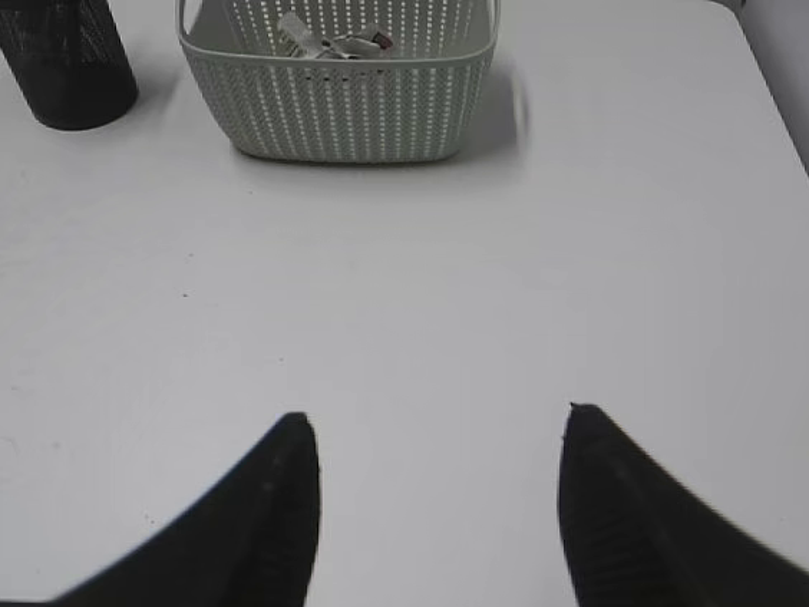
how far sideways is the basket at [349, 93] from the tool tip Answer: Left: 5.3 cm.
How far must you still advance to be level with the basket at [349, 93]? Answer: Around 36.5 cm.
